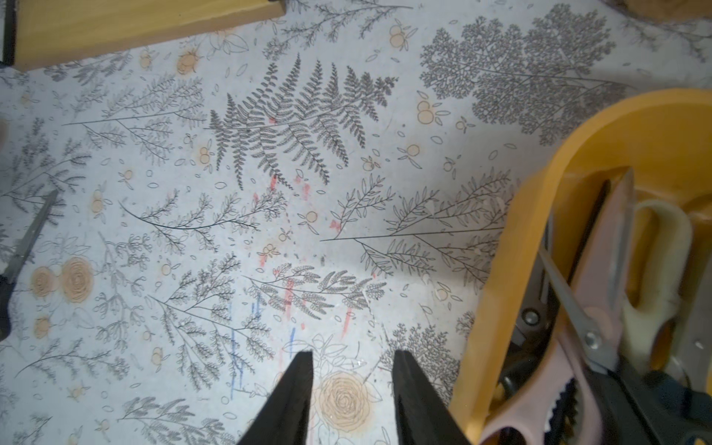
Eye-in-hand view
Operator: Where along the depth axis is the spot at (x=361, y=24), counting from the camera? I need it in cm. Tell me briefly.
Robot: 19.2 cm from the camera.
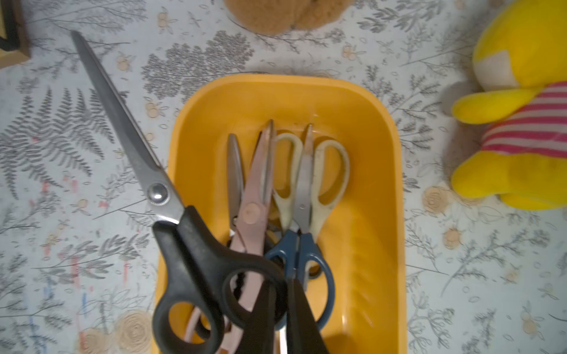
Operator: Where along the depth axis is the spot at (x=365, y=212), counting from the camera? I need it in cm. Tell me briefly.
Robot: 17.6 cm from the camera.
